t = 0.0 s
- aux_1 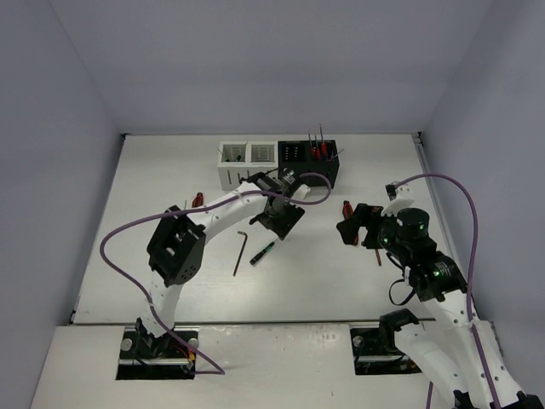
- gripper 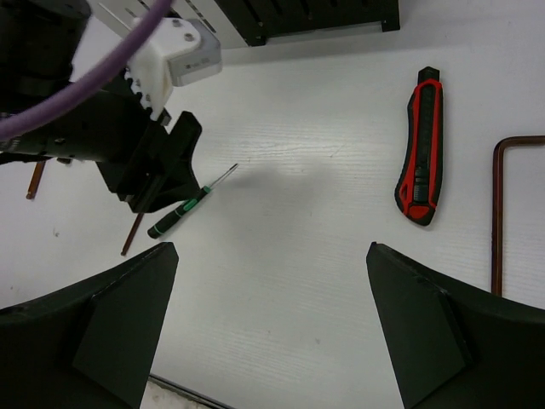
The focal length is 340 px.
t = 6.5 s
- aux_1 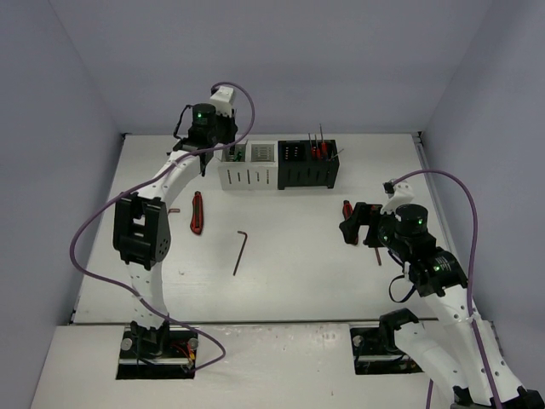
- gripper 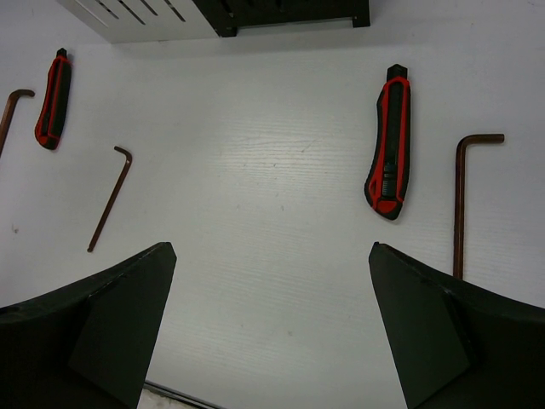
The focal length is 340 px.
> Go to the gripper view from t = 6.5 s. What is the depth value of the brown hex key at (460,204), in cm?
Around 31.2 cm.
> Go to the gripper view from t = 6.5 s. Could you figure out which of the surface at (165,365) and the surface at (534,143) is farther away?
The surface at (165,365).
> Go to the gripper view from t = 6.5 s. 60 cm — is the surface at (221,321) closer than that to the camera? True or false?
True.
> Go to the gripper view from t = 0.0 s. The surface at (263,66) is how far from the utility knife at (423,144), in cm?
Around 22.7 cm.
